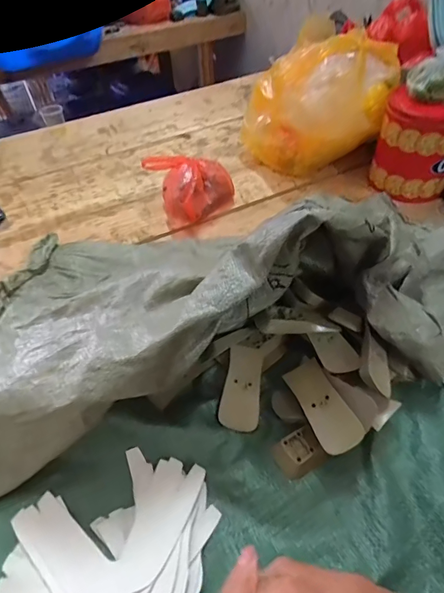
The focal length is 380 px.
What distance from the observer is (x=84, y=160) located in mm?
915

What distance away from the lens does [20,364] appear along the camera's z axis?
1.502 feet

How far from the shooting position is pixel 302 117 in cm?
71.4

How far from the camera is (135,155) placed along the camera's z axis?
3.033 feet

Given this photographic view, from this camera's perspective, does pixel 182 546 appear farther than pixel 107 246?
No

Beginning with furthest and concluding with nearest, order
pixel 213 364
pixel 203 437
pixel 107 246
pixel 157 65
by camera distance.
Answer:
pixel 157 65, pixel 107 246, pixel 213 364, pixel 203 437

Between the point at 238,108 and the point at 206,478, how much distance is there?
100.0 cm

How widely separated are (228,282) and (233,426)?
173 millimetres

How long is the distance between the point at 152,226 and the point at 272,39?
123.7cm

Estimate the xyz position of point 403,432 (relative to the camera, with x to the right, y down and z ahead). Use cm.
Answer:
(21.1, 15.8, 44.6)

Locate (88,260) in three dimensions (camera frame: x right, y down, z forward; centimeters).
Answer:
(-23.0, -6.1, 66.2)

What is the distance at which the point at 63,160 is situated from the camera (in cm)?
92.0

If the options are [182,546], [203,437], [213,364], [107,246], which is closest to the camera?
[182,546]

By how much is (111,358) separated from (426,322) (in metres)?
0.370

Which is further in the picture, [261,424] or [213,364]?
[213,364]

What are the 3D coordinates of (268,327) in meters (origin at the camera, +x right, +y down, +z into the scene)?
(0.057, 0.038, 0.470)

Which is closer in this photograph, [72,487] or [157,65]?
[72,487]

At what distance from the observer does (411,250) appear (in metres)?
0.571

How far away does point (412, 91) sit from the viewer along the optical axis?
668 mm

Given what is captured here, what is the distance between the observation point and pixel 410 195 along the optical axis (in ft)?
2.379

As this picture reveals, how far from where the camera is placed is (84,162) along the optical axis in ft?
2.976

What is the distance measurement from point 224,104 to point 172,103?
0.492ft

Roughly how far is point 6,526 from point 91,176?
701 millimetres
